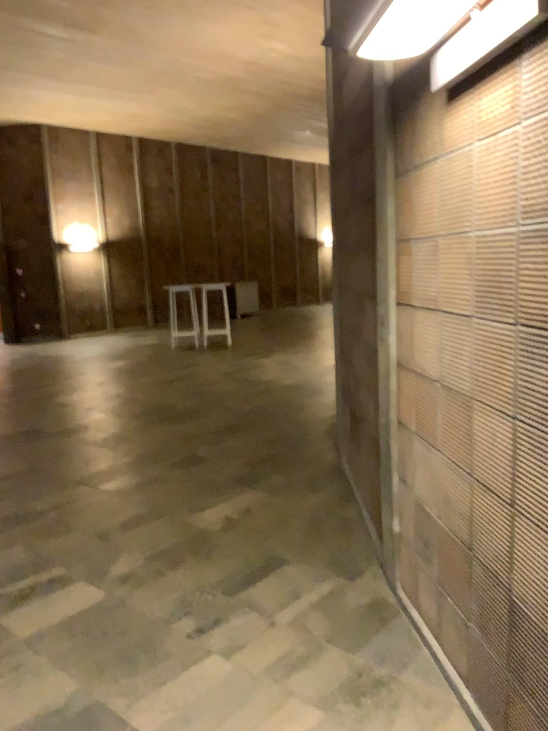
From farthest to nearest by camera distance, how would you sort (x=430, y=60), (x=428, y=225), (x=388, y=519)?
(x=388, y=519) > (x=428, y=225) > (x=430, y=60)

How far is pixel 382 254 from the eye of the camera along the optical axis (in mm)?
2617

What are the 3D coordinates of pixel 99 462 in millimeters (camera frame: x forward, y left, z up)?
(4809, 1381, -782)

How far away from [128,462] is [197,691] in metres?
2.76

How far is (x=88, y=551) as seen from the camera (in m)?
3.35

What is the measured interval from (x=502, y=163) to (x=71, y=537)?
304cm

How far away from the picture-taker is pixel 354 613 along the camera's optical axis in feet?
8.65

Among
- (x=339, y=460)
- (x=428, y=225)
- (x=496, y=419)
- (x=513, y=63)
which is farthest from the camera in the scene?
(x=339, y=460)

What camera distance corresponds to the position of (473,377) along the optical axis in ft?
6.10

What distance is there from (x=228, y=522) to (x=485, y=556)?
2.04m

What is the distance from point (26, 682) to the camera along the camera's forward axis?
7.54 feet

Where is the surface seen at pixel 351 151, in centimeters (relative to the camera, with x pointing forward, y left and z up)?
(368, -46, 128)

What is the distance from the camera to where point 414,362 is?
2.38 meters

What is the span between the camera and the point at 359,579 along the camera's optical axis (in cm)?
291

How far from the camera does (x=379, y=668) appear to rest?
7.46ft

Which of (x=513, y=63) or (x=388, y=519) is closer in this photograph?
(x=513, y=63)

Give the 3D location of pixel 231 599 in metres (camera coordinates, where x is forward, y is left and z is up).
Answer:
(2.80, 0.20, -1.08)

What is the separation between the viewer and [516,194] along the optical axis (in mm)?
1540

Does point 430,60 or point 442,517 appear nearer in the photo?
point 430,60

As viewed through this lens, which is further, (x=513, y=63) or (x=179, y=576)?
(x=179, y=576)

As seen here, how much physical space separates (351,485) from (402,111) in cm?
247

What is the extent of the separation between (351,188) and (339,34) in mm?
2059

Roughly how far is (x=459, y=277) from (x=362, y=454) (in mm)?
1750
